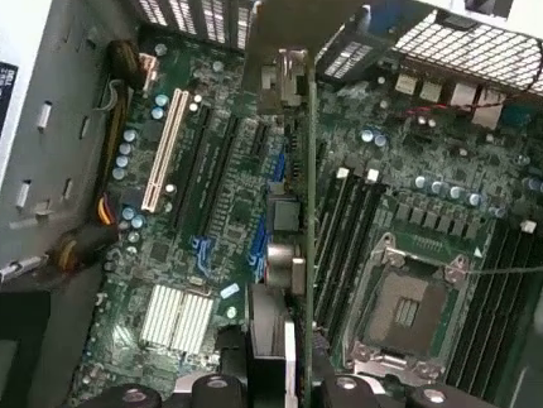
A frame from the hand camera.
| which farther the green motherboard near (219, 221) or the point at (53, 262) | the green motherboard near (219, 221) |
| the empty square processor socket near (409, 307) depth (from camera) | 36.7 cm |
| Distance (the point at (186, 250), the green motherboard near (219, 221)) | 3.1 cm |
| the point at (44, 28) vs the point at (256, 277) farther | the point at (256, 277) |
